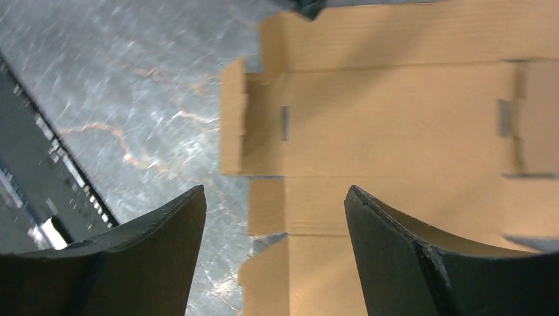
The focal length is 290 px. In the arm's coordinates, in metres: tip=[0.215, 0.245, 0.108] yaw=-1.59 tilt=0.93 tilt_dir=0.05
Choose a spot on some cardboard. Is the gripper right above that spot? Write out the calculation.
Cardboard: at (385, 108)
Going straight down, the gripper lands at: (286, 183)
Error right in the picture ~ 0.083 m
Error up in the picture ~ 0.063 m
Picture right, in the arm's axes = (cos(yaw), sin(yaw)) = (cos(-1.59), sin(-1.59)) = (-0.019, -1.000)
Picture up, in the arm's axes = (-sin(yaw), cos(yaw)) = (1.000, -0.019)
Move = error right * picture right + error up * picture up = 0.083 * (-0.019, -1.000) + 0.063 * (1.000, -0.019) = (0.061, -0.084) m
Goal = tip + move = (0.215, 0.245) + (0.061, -0.084) = (0.276, 0.161) m
Distance to move = sqrt(0.061**2 + (-0.084)**2) = 0.104 m
Lined up (within 0.02 m)? 0.104 >= 0.02, so no
